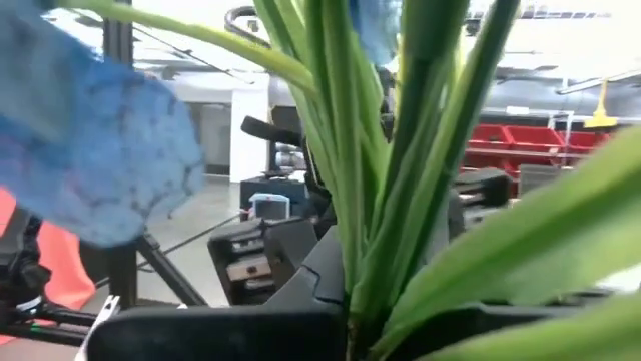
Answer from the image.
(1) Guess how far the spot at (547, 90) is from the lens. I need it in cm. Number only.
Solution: 405
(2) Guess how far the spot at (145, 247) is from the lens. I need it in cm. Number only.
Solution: 53
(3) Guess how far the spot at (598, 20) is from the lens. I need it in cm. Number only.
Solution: 364
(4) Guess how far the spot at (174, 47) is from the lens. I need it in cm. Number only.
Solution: 476
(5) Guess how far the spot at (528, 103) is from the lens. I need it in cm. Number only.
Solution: 406
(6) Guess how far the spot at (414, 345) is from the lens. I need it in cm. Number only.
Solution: 5
